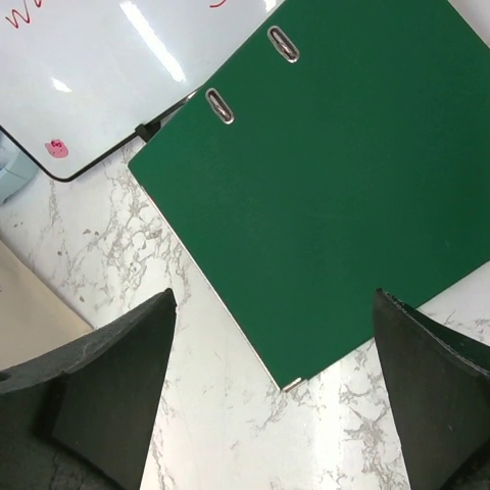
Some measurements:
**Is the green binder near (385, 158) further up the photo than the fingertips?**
yes

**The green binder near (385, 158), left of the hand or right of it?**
right

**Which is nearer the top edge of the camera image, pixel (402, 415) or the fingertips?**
the fingertips

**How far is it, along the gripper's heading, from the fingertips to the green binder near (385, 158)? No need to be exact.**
~19 centimeters

